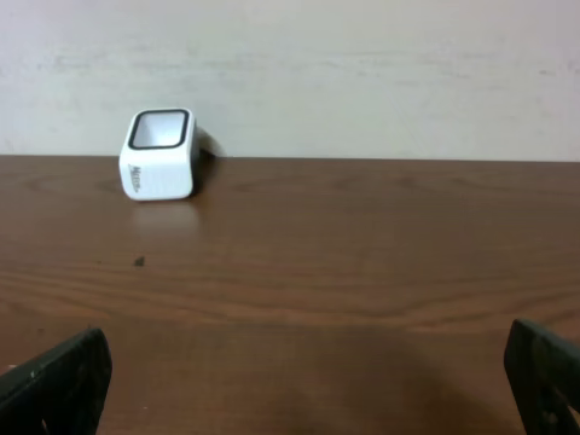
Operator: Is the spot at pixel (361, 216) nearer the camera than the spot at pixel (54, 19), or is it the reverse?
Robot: spot at pixel (361, 216)
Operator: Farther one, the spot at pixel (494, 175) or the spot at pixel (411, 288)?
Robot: spot at pixel (494, 175)
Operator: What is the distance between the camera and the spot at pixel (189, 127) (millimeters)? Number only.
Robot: 510
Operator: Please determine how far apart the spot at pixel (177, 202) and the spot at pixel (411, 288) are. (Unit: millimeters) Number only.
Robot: 305
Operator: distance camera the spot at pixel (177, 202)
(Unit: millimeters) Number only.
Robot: 501
